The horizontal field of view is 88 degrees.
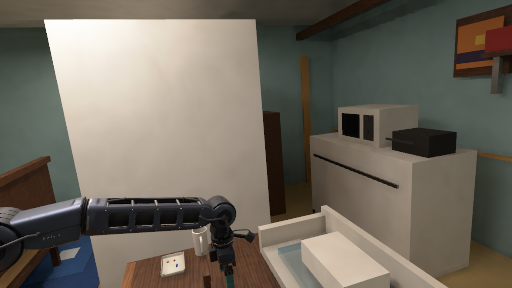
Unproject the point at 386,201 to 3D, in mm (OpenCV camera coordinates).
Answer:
(1170, 516, 2406)

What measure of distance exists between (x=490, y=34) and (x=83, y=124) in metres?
3.175

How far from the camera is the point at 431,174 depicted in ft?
7.095

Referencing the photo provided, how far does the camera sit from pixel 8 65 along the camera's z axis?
349.3cm

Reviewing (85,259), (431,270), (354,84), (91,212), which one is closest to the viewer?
(91,212)

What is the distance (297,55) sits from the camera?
4648mm

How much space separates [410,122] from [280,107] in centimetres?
233.9

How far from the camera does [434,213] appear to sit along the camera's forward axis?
2.242 m

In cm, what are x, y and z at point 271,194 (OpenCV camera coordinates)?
(21.6, 70.4, 374.0)

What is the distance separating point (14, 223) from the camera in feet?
1.832

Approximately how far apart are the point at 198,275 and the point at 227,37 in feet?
4.824

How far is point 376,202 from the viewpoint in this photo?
8.312ft

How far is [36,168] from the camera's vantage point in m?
2.605

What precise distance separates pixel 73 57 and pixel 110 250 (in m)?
1.233

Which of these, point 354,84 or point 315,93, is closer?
point 354,84

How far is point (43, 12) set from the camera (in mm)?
3004

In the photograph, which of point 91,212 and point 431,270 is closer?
point 91,212

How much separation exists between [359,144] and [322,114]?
217.5 centimetres

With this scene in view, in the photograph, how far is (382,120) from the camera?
2592mm

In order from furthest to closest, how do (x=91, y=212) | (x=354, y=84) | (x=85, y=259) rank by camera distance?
(x=354, y=84)
(x=85, y=259)
(x=91, y=212)

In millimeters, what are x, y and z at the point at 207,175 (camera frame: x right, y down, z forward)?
(-343, 223, 1898)

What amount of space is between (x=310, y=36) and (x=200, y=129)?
3.237m

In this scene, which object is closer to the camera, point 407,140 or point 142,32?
point 142,32
